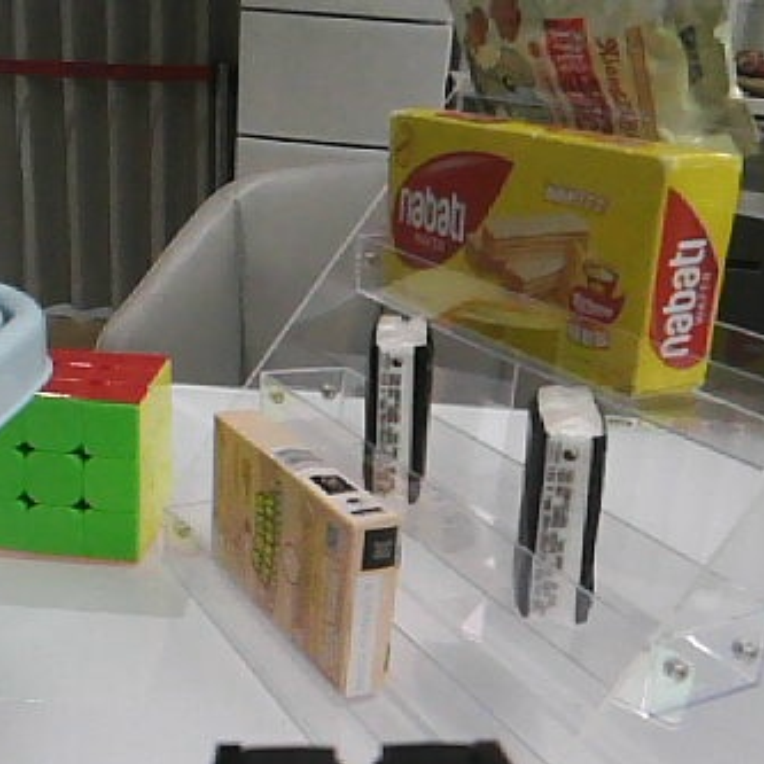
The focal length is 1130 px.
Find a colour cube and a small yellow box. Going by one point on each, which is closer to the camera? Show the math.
Colour cube: pixel (74, 450), depth ~ 57.9 cm
Small yellow box: pixel (303, 540), depth ~ 50.0 cm
Depths: 50.0 < 57.9
Closer to the camera: small yellow box
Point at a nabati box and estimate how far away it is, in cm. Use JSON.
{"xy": [565, 219], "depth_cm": 45.4}
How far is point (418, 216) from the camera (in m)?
0.548
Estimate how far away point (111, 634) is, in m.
0.538
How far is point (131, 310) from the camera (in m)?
1.036
